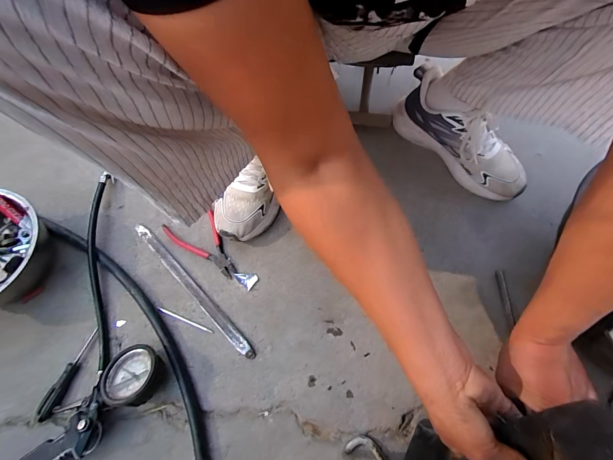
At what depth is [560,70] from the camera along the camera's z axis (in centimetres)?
33.5

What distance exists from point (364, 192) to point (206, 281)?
332 mm

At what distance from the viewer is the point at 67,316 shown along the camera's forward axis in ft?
1.48

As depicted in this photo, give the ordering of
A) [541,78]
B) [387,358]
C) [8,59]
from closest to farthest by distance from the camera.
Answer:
[8,59] < [541,78] < [387,358]

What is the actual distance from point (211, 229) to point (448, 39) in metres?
0.43

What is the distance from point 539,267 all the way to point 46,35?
63.3cm

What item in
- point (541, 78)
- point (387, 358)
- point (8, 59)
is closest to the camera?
point (8, 59)

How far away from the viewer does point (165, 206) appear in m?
0.30

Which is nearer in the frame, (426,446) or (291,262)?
(426,446)

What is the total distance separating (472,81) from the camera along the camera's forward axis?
0.43 meters

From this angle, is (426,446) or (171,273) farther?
(171,273)

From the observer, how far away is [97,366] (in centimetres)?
43.4

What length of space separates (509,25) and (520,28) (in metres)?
0.01

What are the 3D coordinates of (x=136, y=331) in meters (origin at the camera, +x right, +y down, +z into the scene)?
(-0.252, 0.150, 0.452)

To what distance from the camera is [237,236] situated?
47.5cm

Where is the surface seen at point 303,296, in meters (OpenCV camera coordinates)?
(-0.004, 0.104, 0.474)

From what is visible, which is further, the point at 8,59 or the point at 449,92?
the point at 449,92

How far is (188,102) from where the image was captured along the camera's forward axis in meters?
0.22

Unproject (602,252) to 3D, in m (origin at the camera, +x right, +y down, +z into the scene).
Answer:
(0.226, 0.017, 0.233)

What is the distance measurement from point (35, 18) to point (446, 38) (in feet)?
1.31

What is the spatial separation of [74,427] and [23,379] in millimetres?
119

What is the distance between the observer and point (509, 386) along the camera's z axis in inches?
13.02

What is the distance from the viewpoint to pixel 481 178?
0.51 metres
